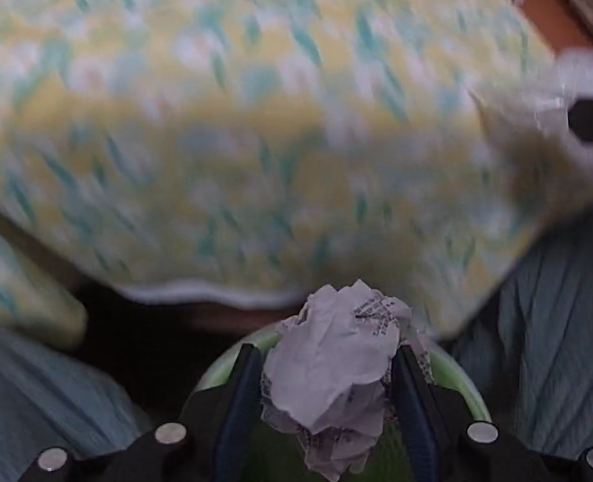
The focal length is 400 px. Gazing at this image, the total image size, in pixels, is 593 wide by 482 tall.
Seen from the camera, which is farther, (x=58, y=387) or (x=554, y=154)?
(x=554, y=154)

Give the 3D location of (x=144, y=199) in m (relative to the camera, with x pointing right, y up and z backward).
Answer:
(-0.081, 0.023, -0.203)

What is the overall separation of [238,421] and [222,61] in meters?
0.134

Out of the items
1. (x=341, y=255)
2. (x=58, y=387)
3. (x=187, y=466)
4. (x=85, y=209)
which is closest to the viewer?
(x=187, y=466)

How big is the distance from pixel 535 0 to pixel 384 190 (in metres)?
0.411

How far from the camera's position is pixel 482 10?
0.214m

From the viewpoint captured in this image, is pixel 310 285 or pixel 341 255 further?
pixel 310 285

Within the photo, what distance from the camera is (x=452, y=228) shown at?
0.804ft

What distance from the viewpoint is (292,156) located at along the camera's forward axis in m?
0.182

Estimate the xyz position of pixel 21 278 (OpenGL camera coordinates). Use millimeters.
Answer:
(-165, -20, -199)

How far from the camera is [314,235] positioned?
0.804ft

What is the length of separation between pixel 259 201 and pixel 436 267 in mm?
144

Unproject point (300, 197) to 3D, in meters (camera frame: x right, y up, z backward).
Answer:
(0.002, 0.023, -0.210)

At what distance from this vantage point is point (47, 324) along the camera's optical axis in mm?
217

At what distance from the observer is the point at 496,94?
16.3 centimetres

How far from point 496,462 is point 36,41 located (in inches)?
9.14

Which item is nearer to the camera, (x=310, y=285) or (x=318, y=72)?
(x=318, y=72)

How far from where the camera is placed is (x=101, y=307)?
32.9 cm

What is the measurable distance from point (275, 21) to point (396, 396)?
16.2 centimetres

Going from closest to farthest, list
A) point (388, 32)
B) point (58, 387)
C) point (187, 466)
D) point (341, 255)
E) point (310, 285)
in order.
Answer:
point (187, 466)
point (58, 387)
point (388, 32)
point (341, 255)
point (310, 285)

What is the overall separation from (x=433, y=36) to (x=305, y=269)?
175 millimetres

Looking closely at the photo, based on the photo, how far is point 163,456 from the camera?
66mm

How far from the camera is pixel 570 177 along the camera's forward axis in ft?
0.623
